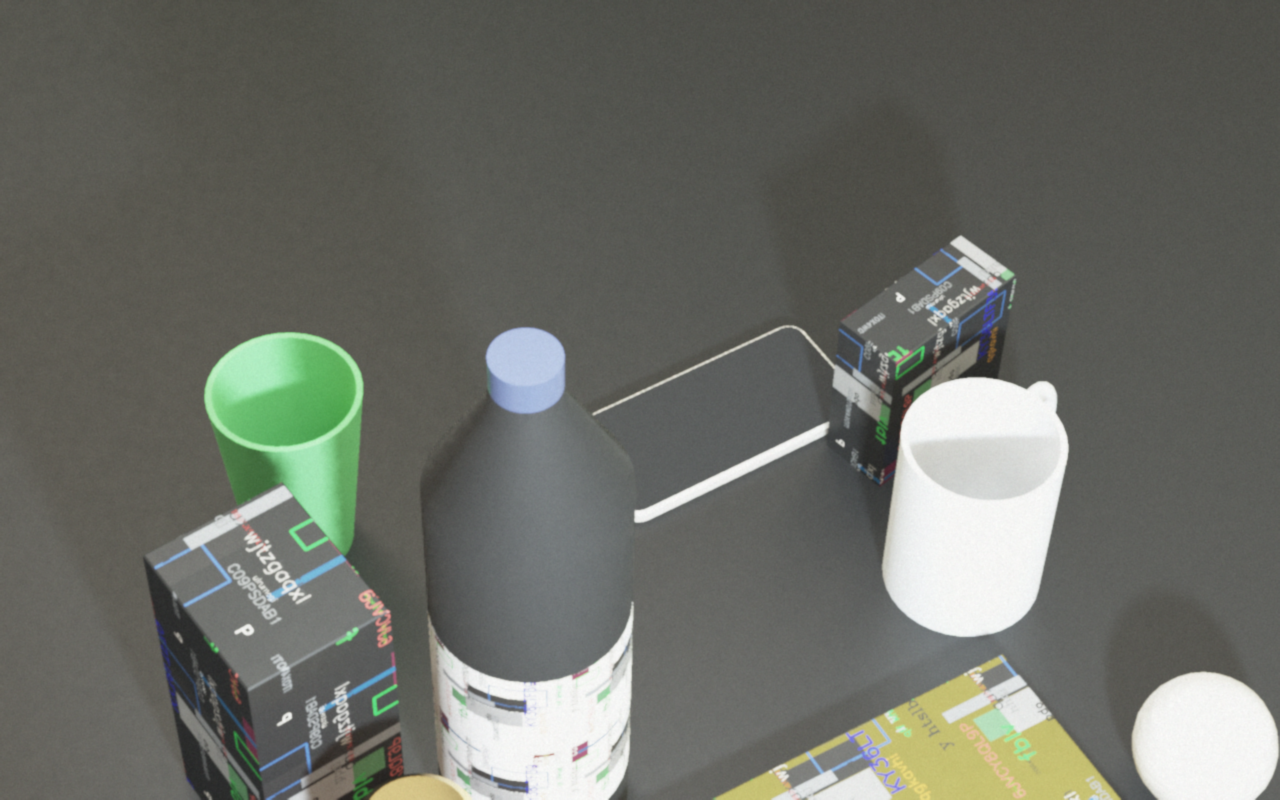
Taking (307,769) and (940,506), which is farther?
(940,506)

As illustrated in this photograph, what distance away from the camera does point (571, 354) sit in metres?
1.464

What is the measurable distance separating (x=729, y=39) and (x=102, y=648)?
1.809 feet

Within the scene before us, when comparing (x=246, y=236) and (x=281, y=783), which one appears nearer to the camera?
(x=281, y=783)

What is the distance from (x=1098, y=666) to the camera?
133.7cm

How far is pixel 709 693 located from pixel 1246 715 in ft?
0.840

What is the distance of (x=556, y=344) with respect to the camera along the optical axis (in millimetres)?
1051

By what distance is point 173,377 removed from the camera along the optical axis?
1.448 meters

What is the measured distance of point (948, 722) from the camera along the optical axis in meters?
1.289

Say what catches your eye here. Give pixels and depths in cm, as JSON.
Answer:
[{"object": "bottle", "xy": [530, 586], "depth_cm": 108.5}, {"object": "box", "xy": [275, 658], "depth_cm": 111.7}]

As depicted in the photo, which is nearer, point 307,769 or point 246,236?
point 307,769

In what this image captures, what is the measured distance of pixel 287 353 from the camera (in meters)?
1.325

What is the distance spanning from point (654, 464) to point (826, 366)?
115mm

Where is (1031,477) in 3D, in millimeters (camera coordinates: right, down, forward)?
(194, 38, 1346)

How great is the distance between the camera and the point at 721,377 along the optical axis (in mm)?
1444

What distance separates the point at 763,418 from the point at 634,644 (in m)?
0.156

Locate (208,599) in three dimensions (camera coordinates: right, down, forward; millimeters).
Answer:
(-180, 83, 1136)

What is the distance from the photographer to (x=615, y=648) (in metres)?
1.151
